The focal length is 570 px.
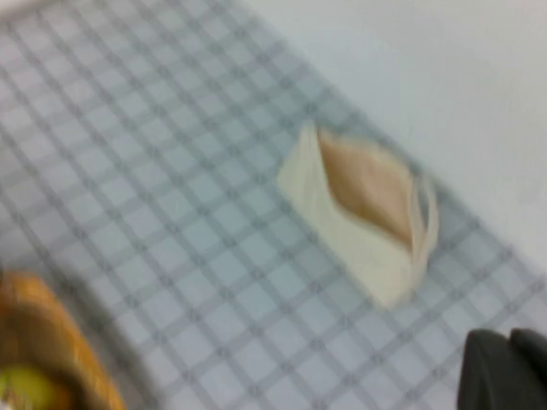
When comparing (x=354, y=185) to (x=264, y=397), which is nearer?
(x=264, y=397)

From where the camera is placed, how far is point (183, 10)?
70.1cm

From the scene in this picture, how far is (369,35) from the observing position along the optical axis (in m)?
0.58

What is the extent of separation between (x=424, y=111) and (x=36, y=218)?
39.7 cm

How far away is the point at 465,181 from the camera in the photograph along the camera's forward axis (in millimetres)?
600

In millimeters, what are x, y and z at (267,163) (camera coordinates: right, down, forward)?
(-6, -45, 618)

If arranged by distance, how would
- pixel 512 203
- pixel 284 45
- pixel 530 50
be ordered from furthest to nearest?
pixel 284 45
pixel 512 203
pixel 530 50

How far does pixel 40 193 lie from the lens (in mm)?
559

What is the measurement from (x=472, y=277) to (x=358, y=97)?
232 mm

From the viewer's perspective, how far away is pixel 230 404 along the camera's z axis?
490mm

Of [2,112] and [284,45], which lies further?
[284,45]

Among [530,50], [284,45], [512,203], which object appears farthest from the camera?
[284,45]

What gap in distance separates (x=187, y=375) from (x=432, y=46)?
37.1 centimetres

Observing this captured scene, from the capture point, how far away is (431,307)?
56.0 centimetres

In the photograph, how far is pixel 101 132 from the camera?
1.963ft

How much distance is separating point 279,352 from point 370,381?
86 millimetres

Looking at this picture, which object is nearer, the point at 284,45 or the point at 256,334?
the point at 256,334

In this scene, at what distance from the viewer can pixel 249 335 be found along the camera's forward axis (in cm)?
52.4

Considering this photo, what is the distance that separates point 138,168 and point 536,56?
37.9cm

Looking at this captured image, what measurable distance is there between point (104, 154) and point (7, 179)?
94 mm

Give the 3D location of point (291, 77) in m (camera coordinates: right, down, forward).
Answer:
(0.021, -0.151, 0.681)

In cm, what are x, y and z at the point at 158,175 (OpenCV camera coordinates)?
(-11.9, -3.0, 59.0)

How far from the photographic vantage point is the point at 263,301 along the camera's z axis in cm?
54.0
